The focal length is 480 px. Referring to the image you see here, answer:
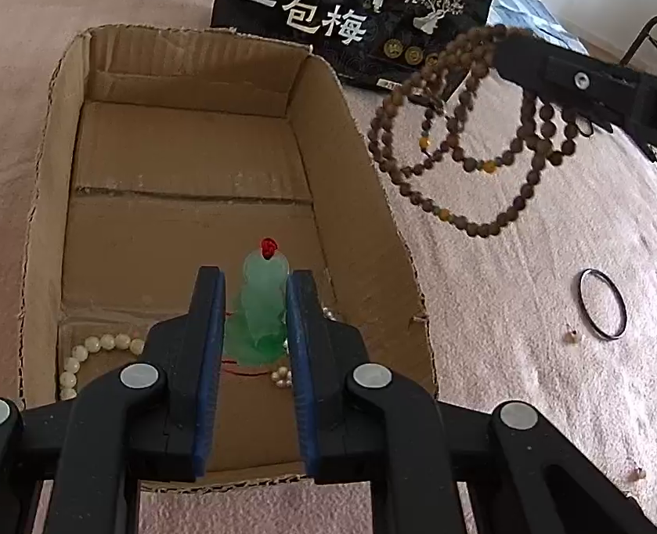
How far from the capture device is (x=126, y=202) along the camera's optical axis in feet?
0.862

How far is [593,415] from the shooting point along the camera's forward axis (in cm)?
32.1

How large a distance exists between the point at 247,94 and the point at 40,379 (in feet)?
0.791

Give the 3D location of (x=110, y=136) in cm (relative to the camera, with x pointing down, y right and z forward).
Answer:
(-8.1, -14.0, 27.9)

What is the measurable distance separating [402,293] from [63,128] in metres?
0.205

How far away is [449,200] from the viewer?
0.376 m

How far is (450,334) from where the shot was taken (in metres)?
0.310

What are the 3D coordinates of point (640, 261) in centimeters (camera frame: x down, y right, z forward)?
(1.5, 33.8, 44.6)

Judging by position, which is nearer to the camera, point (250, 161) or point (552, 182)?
point (250, 161)

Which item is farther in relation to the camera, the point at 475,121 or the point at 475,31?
the point at 475,121

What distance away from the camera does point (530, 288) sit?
362 millimetres

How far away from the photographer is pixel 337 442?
0.073 metres

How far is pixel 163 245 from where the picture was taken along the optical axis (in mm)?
260

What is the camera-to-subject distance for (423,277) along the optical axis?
1.073ft

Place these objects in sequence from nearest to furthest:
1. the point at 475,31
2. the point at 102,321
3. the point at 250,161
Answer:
the point at 475,31 < the point at 102,321 < the point at 250,161

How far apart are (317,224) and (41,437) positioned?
0.834 ft

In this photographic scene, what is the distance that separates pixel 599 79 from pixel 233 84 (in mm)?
252

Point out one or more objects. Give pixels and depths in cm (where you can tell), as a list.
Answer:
- dark ring [602,306]
- green jade pendant [264,309]: 12.3 cm
- white bead bracelet [93,356]
- wooden bead necklace [470,151]
- cardboard box [188,167]: 29.3 cm
